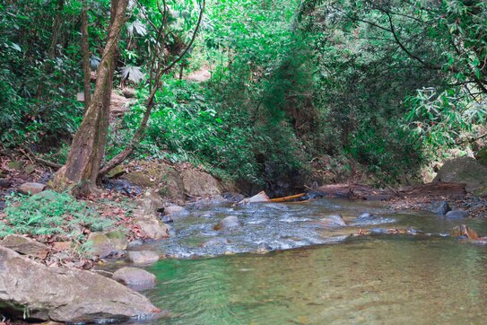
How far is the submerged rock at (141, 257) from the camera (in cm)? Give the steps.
Edges: (128, 258), (159, 256)
Physical size ≈ 35.8 cm
Size in pixels = √((159 - 128)² + (258 - 256)²) = 31 px
Focal length ≈ 450 px
Distance = focal length × physical size / size in pixels = 450 × 35.8 / 31 = 519.7 cm
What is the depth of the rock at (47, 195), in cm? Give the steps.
Edges: (34, 195), (56, 197)
Physical size ≈ 30.2 cm
Size in pixels = √((56 - 34)² + (197 - 195)²) = 22 px
Distance = focal length × physical size / size in pixels = 450 × 30.2 / 22 = 617.7 cm
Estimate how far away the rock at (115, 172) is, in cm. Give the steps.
Edges: (105, 176), (124, 167)
Physical size ≈ 43.3 cm
Size in pixels = √((124 - 105)² + (176 - 167)²) = 21 px
Distance = focal length × physical size / size in pixels = 450 × 43.3 / 21 = 927.9 cm
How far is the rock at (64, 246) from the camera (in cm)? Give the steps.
Edges: (52, 246), (73, 245)
Physical size ≈ 22.4 cm
Size in pixels = √((73 - 52)² + (246 - 245)²) = 21 px
Distance = focal length × physical size / size in pixels = 450 × 22.4 / 21 = 480.0 cm
